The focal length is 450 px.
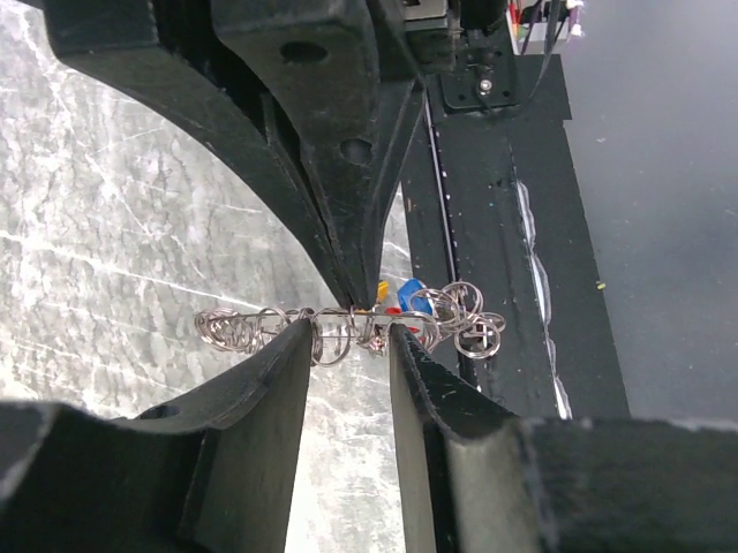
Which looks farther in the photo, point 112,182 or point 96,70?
point 112,182

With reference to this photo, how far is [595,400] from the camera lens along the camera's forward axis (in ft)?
1.155

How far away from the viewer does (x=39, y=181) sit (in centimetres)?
37.5

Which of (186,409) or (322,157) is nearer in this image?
(186,409)

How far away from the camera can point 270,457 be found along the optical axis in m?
0.095

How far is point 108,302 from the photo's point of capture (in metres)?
0.358

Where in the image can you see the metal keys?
(434, 330)

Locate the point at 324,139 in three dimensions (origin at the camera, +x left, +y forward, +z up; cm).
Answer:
(0.9, 9.5, 3.0)

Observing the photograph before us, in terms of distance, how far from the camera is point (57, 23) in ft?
0.219

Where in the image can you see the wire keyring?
[334, 328]

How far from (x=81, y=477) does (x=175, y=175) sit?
1.253 feet

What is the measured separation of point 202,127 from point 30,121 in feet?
1.314

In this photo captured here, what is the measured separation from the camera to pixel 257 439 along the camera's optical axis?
8.4cm

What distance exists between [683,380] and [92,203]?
0.503m

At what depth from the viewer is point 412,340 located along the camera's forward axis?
12.6 centimetres

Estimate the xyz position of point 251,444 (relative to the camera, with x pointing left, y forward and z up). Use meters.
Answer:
(0.021, 0.080, -0.029)

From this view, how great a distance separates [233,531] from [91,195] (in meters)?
0.382

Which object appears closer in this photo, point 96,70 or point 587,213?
point 96,70

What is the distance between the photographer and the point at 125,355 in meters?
0.351
